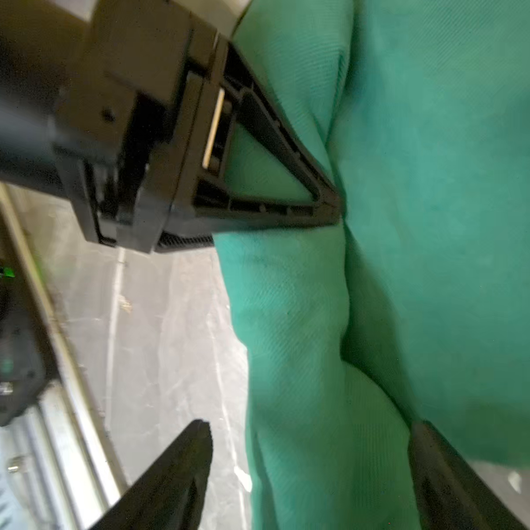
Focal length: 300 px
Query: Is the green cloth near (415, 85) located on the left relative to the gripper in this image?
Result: No
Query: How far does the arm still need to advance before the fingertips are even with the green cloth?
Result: 3.4 in
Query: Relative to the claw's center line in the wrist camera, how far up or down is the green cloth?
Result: Up: 3.8 in
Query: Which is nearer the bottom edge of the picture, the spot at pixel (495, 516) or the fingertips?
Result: The spot at pixel (495, 516)
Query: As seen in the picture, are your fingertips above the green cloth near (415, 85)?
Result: No
